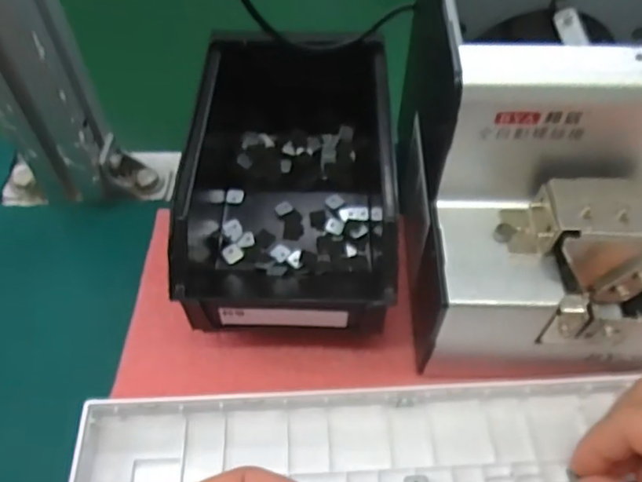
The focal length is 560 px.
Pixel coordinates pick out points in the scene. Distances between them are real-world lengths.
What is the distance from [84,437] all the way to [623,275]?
0.791 ft

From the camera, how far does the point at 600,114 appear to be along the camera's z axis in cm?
21.7

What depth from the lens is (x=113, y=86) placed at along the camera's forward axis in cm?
48.6

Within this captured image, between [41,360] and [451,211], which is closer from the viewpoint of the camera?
[451,211]

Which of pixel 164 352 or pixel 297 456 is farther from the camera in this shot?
pixel 164 352

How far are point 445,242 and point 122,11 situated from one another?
0.383 metres

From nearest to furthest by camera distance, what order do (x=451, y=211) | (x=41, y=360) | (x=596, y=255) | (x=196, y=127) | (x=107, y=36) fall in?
(x=596, y=255), (x=451, y=211), (x=196, y=127), (x=41, y=360), (x=107, y=36)

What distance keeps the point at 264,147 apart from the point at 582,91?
21.4cm

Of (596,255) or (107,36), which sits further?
(107,36)

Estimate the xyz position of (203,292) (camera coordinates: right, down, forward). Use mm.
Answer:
(-66, 29, 312)

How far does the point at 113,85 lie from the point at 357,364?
344 millimetres

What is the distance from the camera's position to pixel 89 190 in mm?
348

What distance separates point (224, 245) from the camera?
0.326 m

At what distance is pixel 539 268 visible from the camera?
0.235 m

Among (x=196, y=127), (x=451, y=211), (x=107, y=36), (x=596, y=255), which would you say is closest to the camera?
(x=596, y=255)

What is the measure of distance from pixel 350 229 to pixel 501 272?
0.114 metres

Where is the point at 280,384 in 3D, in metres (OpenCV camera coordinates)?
(-0.021, 0.073, 0.284)

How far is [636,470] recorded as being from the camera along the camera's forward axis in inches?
9.54

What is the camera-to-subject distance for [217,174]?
1.171ft

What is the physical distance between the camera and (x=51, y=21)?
279mm

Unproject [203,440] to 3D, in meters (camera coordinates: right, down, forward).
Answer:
(-0.055, 0.093, 0.262)

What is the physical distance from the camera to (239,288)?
0.325 m

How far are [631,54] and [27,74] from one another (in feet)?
0.896
